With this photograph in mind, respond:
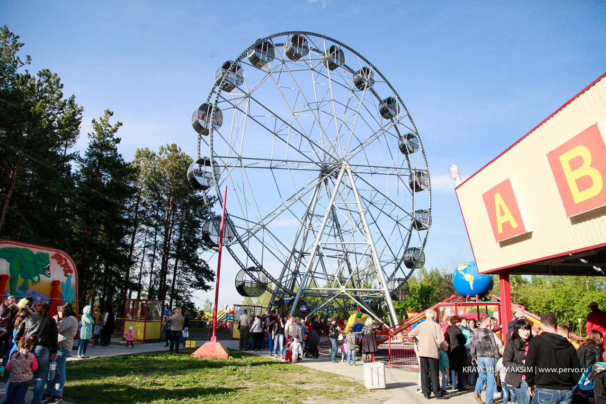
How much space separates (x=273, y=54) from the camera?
20.7 metres

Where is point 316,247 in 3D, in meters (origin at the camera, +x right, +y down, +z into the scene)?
(0.65, 2.14, 19.50)

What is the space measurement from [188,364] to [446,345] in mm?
6539

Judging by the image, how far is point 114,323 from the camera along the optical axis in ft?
56.8

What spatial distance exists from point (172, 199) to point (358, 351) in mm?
28436

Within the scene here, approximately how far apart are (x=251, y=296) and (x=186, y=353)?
22.0ft

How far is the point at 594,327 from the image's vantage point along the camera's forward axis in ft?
30.2

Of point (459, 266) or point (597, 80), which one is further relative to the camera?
point (459, 266)

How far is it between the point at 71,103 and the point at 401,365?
33872 millimetres

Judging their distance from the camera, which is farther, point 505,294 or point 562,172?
point 505,294

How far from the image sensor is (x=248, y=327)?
1680 cm

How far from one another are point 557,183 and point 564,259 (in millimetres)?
3015

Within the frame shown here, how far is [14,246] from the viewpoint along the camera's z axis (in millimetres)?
14398

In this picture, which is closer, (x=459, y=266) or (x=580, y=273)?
(x=580, y=273)

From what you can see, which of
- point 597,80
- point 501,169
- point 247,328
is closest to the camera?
point 597,80

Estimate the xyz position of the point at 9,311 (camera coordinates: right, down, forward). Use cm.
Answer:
(-614, 229, 877)

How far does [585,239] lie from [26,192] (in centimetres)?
2796

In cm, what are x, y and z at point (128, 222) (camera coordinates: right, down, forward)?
(-1382, 161, 3316)

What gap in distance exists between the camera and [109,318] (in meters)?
16.3

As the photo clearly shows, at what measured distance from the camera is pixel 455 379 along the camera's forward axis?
9.44 metres

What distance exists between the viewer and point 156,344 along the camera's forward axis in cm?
1889

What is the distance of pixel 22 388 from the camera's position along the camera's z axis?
5.72 m

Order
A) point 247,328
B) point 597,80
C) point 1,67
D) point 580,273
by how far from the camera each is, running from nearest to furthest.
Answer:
1. point 597,80
2. point 580,273
3. point 247,328
4. point 1,67
